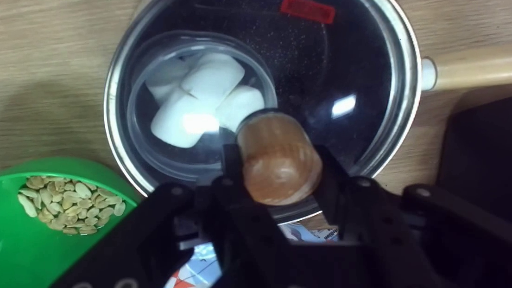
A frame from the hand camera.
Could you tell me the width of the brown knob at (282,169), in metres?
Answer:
Somewhere near 0.032 metres.
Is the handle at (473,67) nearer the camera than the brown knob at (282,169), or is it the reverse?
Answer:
The brown knob is in front.
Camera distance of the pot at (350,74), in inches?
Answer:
Roughly 7.5 inches.
